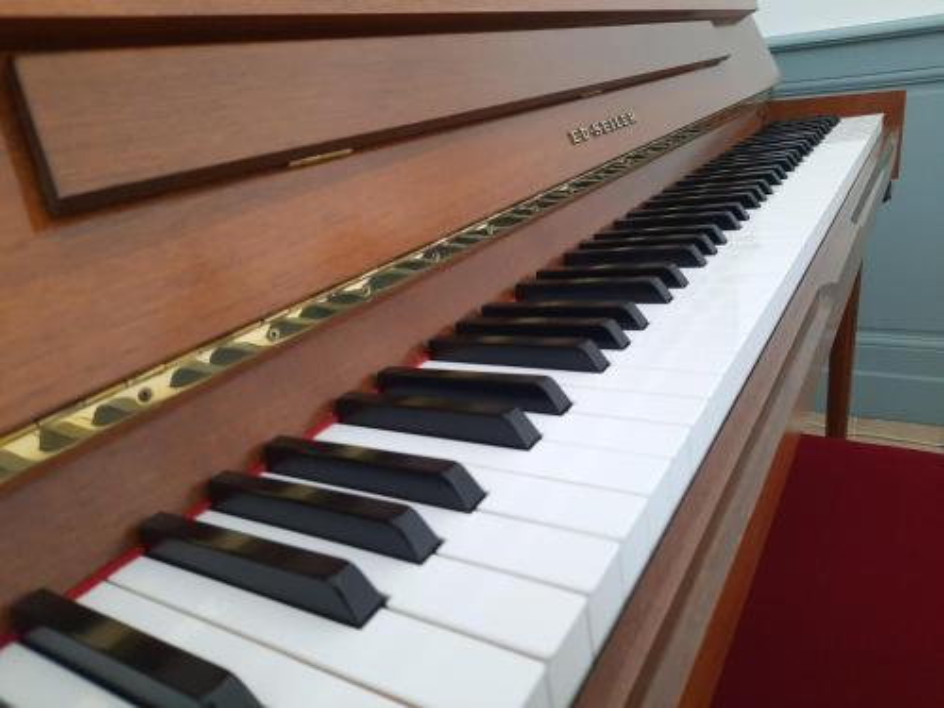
So how far away from us is the white piano key at 539,459 in this picture (millimetres)? -> 394
Let me know the depth of the black piano key at 263,567. Measure in millimetres. -> 342
Depth comparison between point 537,595 and point 182,386: which is farther? -> point 182,386
What is the distance between the camera and point 512,582 (millimetres)? -> 333
